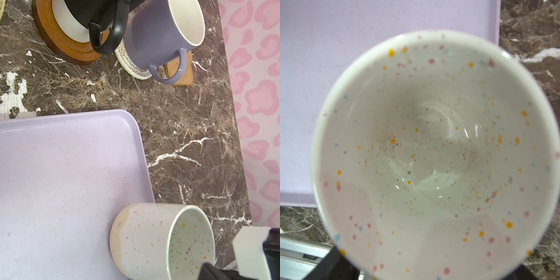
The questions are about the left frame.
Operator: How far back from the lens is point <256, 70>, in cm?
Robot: 70.0 centimetres.
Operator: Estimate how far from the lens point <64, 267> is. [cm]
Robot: 21.7 centimetres.
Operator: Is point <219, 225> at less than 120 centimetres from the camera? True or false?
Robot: True.
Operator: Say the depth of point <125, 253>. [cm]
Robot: 24.2 centimetres.
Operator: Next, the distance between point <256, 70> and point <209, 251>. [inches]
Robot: 22.8 inches.
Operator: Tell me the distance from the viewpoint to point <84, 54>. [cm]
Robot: 28.0 centimetres.
